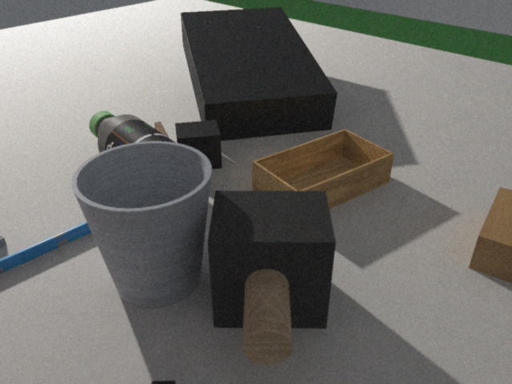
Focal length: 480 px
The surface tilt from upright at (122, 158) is 8 deg.
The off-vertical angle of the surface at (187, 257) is 8 deg.
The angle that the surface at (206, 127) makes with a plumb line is 90 deg.
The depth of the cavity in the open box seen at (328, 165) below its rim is 3.0cm.
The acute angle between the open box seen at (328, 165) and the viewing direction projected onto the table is 55 deg.
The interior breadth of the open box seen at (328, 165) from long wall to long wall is 6.1cm.
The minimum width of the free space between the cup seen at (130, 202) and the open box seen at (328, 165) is 8.9cm.
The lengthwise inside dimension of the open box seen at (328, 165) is 11.2cm.
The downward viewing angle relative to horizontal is 33 deg.
